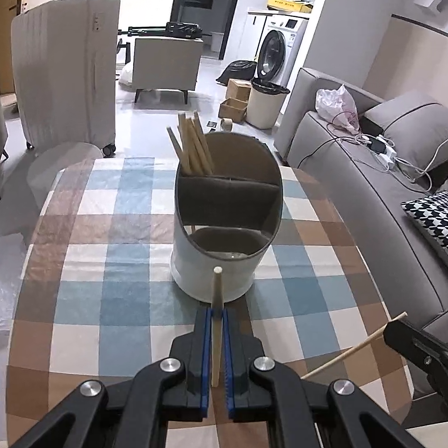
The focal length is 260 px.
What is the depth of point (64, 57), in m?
0.54
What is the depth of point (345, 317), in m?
0.35
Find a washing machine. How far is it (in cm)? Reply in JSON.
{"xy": [273, 47], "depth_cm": 146.3}
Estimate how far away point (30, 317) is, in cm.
26.1
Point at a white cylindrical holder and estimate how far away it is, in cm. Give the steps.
Location: (232, 208)
Edges: (175, 214), (280, 221)
Size in pixels = √((280 - 175)² + (221 - 214)²) = 105 px
Physical size ≈ 10.8 cm
Depth = focal length · physical size / size in pixels = 260 · 10.8 / 105 = 26.7 cm
